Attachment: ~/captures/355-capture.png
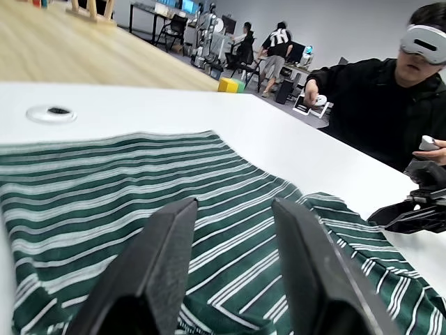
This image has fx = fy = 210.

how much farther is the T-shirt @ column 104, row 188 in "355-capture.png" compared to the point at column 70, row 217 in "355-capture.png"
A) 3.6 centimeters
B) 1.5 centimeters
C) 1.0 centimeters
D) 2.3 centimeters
A
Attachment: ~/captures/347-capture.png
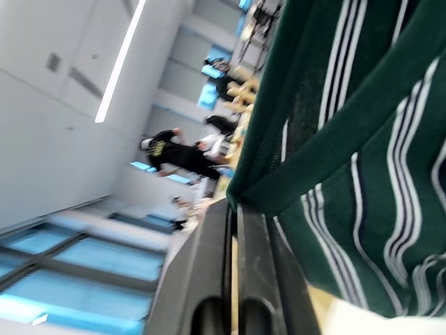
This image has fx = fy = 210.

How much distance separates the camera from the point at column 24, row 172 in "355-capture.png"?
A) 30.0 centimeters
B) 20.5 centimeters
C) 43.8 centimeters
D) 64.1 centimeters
B
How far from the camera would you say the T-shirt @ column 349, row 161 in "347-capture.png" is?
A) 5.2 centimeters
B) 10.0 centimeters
B
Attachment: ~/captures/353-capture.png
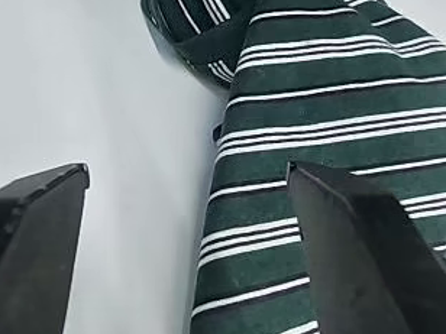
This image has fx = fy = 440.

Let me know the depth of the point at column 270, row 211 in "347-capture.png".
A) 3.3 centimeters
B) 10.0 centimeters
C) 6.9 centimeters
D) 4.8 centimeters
B
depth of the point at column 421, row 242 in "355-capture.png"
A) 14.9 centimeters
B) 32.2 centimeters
B
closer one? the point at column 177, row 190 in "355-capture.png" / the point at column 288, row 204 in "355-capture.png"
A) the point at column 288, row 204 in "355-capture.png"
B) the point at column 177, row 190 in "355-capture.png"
A
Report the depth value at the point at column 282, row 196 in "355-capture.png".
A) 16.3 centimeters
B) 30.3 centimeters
B
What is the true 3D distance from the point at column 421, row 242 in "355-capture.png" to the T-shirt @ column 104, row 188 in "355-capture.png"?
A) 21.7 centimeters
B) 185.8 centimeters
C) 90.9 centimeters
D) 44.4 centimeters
D
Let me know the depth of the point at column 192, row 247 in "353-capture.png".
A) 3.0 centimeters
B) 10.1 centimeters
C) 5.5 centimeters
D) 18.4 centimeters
D
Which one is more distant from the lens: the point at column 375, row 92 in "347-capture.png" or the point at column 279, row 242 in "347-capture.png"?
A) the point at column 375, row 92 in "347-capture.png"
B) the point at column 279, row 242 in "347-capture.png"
A
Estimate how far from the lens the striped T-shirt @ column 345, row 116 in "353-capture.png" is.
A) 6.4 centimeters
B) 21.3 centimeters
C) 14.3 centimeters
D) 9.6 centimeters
B
